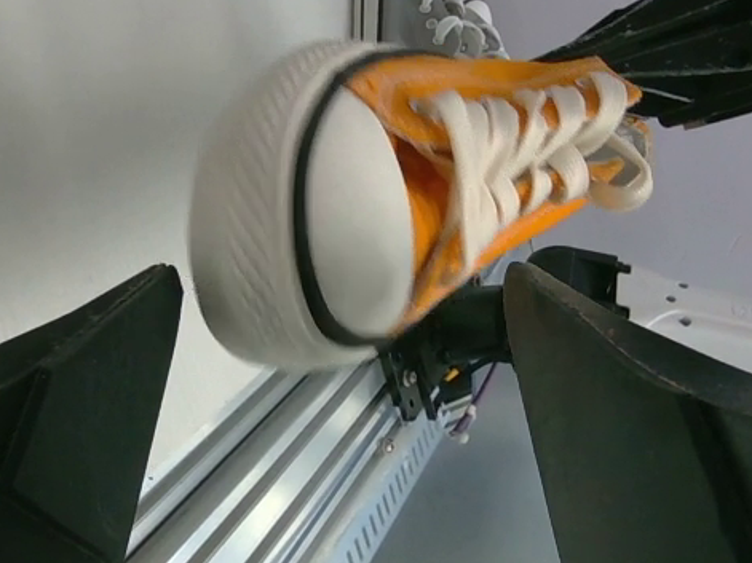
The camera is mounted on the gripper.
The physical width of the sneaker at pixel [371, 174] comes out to 70 mm.
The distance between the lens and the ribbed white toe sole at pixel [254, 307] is 133 mm.
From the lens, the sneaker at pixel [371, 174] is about 139 mm away.
